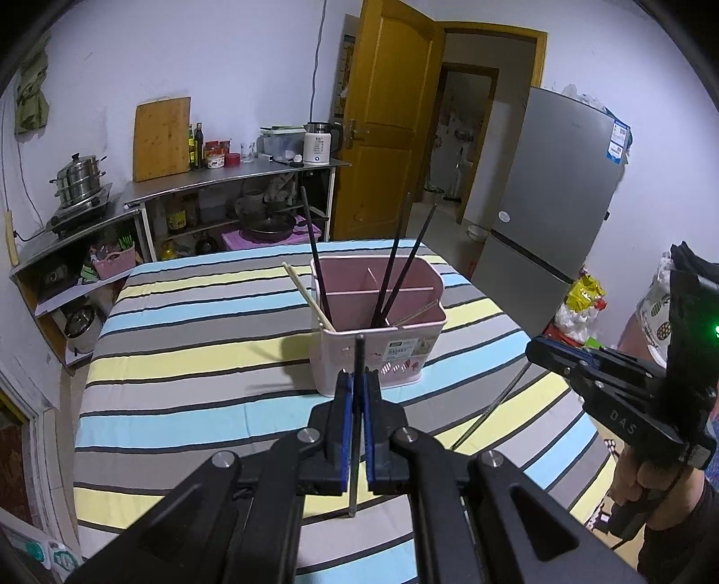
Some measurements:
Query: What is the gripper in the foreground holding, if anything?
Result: It is holding a thin, dark stick that looks like a chopstick.
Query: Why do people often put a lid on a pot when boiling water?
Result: A lid keeps the heat in, so the water boils faster.
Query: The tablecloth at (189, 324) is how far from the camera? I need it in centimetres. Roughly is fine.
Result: 37 cm
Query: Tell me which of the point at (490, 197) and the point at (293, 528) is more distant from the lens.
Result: The point at (490, 197)
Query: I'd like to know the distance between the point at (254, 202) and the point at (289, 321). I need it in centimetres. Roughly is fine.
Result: 133 cm
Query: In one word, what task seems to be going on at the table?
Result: Tidying
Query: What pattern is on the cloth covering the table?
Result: Blue, yellow and grey stripes
